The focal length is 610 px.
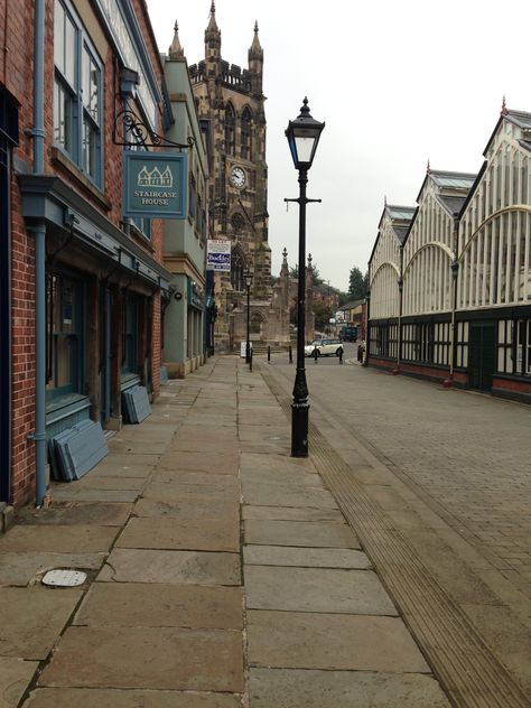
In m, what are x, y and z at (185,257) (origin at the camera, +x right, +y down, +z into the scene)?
(-2.67, -3.24, 20.45)

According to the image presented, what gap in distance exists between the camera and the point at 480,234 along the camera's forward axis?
67.5ft

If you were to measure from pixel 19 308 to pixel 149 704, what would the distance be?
3671 mm

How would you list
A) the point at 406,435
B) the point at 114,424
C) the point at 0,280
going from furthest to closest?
1. the point at 406,435
2. the point at 114,424
3. the point at 0,280

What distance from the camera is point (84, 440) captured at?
24.9 ft

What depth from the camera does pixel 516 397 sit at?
17.8 m

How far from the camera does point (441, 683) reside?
326 centimetres

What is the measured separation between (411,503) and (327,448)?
3.19m

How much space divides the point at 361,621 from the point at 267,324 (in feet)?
208

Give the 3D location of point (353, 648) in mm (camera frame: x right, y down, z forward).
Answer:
(515, 1723, 3588)

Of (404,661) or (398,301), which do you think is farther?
(398,301)

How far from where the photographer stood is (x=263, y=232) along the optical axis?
2987 inches

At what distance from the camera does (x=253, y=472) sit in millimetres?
7996

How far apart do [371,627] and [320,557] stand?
3.98 ft

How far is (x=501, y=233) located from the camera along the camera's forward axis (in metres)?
19.1

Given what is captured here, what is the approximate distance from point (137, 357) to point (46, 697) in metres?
10.3

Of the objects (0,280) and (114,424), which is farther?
(114,424)

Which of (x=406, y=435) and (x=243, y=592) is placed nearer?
(x=243, y=592)

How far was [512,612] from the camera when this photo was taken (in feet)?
13.8

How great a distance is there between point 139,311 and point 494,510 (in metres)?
8.45

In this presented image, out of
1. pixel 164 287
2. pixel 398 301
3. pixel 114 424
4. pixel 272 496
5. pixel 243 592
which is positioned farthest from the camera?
pixel 398 301

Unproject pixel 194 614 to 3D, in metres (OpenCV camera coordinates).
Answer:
(-0.45, 1.65, 3.88)

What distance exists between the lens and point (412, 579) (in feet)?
15.3
